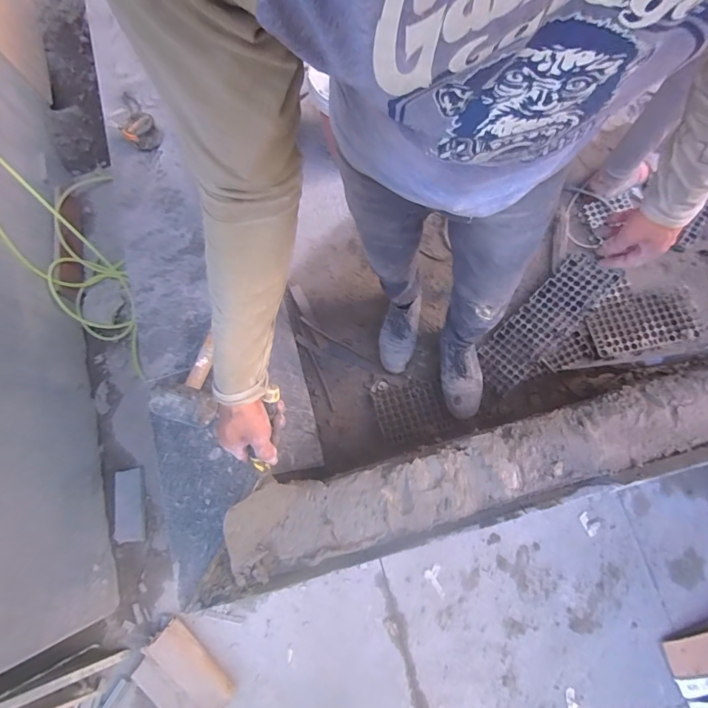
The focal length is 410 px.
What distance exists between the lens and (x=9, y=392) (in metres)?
0.975

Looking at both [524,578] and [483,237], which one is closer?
[483,237]

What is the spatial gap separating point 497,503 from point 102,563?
1.014 metres

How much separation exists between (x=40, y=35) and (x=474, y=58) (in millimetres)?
2115

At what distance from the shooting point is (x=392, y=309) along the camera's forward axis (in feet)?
4.346

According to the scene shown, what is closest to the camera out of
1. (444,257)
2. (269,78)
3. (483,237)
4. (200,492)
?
(269,78)

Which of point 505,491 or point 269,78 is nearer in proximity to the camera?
point 269,78

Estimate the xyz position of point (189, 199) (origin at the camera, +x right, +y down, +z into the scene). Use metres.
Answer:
(-0.339, -0.319, 0.851)

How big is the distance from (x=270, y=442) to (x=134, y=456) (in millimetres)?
835

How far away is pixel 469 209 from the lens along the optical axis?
532 millimetres

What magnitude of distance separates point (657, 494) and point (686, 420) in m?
0.451

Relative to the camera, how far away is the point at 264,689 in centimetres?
102.6

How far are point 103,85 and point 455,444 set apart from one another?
1146mm

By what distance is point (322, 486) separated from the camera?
718 millimetres

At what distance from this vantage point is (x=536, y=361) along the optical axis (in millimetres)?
1288

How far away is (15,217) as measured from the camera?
1115 millimetres

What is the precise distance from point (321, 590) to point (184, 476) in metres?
0.557

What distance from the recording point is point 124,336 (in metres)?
1.271

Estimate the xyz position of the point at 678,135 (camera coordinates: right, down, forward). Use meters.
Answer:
(0.375, -0.253, 0.476)

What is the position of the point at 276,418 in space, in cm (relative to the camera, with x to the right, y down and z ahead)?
(-10.4, 8.7, 55.4)

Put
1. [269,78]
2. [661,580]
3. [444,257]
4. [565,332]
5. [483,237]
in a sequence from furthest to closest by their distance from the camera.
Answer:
[444,257]
[565,332]
[661,580]
[483,237]
[269,78]

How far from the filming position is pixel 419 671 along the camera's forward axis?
3.268ft

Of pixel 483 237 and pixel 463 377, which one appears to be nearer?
pixel 483 237
